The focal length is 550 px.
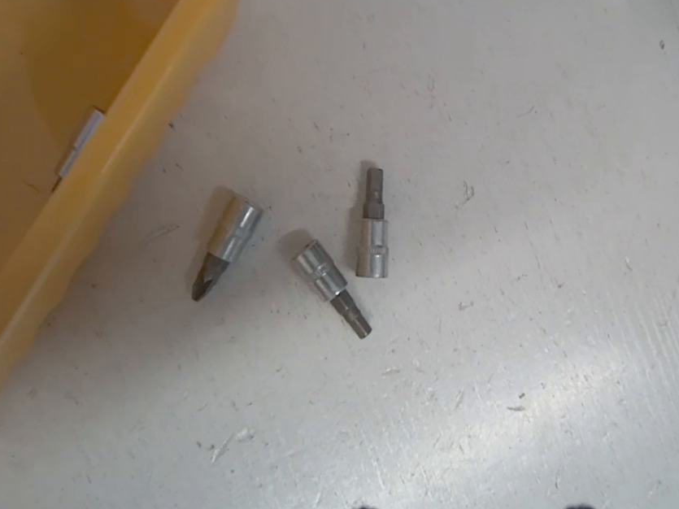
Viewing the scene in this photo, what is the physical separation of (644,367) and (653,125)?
0.09m

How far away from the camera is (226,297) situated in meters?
0.19

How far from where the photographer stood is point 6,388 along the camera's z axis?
0.600 ft

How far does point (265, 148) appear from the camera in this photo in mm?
185

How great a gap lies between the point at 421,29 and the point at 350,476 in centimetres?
14.8

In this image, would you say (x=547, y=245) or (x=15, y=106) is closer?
(x=15, y=106)

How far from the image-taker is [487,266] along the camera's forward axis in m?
0.20

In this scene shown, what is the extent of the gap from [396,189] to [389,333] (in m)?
0.05

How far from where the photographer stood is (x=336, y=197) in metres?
0.19

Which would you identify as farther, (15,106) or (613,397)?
(613,397)

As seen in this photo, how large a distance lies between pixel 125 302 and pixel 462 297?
0.11 metres

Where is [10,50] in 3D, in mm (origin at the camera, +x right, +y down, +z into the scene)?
(-96, -58, 174)

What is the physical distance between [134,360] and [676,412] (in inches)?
7.93

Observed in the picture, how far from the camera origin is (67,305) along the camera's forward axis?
0.18 meters

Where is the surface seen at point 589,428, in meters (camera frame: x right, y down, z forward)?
(0.097, 0.062, 0.204)

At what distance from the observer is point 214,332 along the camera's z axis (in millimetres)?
188

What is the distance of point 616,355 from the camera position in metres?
0.20

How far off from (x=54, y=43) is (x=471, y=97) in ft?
0.44

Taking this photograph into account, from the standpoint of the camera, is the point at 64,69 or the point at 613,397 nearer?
the point at 64,69

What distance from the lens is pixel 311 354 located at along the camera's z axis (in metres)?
0.19

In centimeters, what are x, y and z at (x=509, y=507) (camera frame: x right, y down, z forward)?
(6.4, 8.7, 20.3)
